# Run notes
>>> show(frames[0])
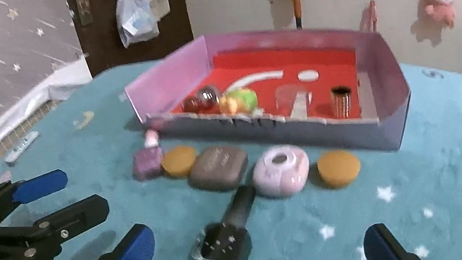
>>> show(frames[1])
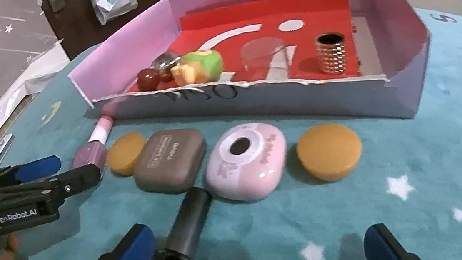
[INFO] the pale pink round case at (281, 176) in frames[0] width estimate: 4.5 cm.
